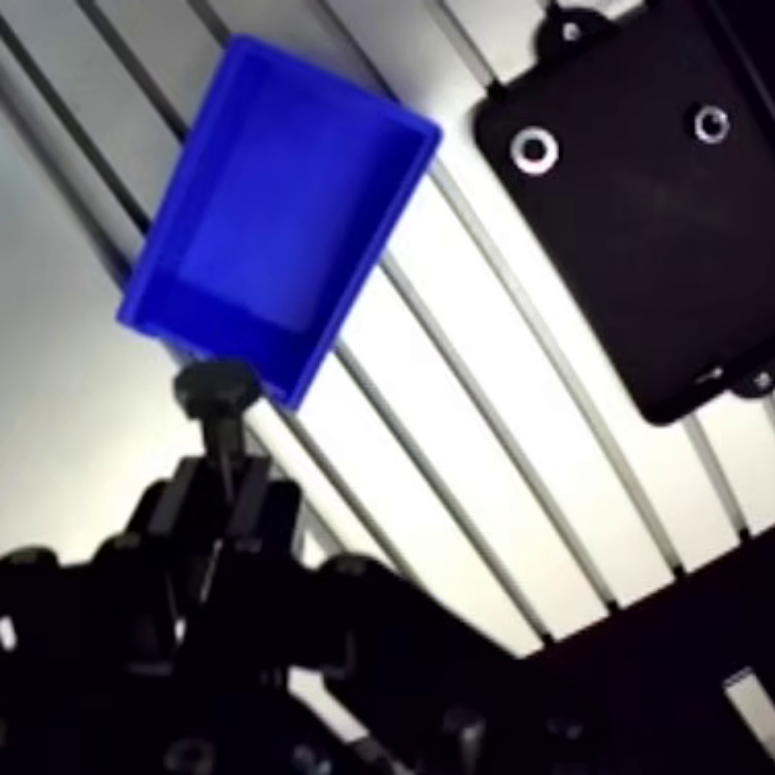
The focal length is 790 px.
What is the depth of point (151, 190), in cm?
41.7
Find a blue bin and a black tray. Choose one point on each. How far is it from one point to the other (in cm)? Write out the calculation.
Blue bin: pixel (308, 155), depth ≈ 40.2 cm
Black tray: pixel (658, 184), depth ≈ 38.7 cm
Gap in the image plane ≈ 18.6 cm
Depth gap = 40.2 - 38.7 = 1.5 cm
Total distance = √(gap in the image plane² + depth gap²) = √(18.6² + 1.5²) = 18.7 cm
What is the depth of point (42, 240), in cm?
42.1
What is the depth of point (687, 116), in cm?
37.1
